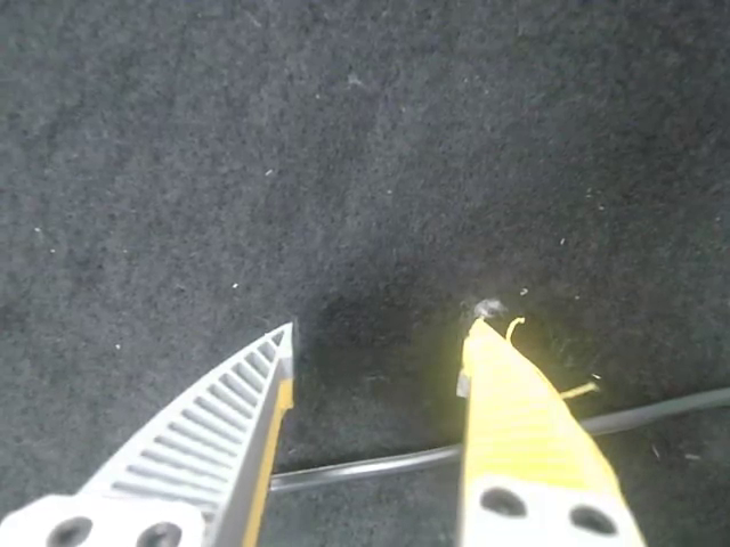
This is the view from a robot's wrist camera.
At what distance from the camera does point 142,499 appear? Report lengths in mm. A rough figure will do.
Point 142,499 sits about 74 mm away.
Please determine how far apart point 392,150 and point 142,499 are. Report lengths in mm. A rough figure will do.
Around 96 mm.
Depth reading at point 392,150? Report lengths in mm. A rough figure will do.
It's roughly 134 mm from the lens.
80 mm: is point 146,248 farther than that from the camera? (Y/N)
Y
Checking: how far is point 453,296 from my camera right now? Report lengths in mm. A rough figure will do.
139 mm from the camera.
Checking: how far is point 184,293 from my camera right now? Report lengths in mm. A rough figure will do.
It's 142 mm away.
